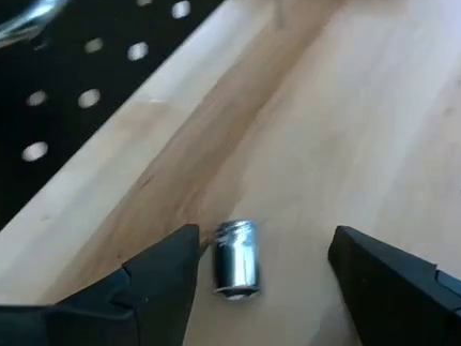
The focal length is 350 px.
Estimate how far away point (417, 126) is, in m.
0.120
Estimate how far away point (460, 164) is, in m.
0.110
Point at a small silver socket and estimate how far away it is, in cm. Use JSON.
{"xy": [236, 258], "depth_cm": 10.3}
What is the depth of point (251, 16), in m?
0.165
